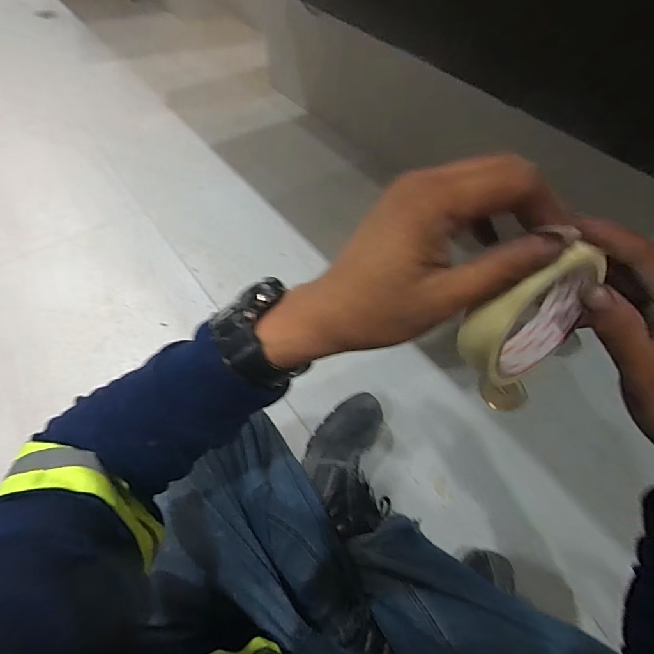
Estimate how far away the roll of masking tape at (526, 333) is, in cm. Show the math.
Endpoints: (466, 362), (605, 256)
Real size ≈ 10.0 cm
Size in the image = √((605 - 466)² + (362 - 256)²) = 175 px
Focal length ≈ 400 px
Distance from the camera = focal length × real size / size in the image = 400 × 10.0 / 175 = 22.9 cm
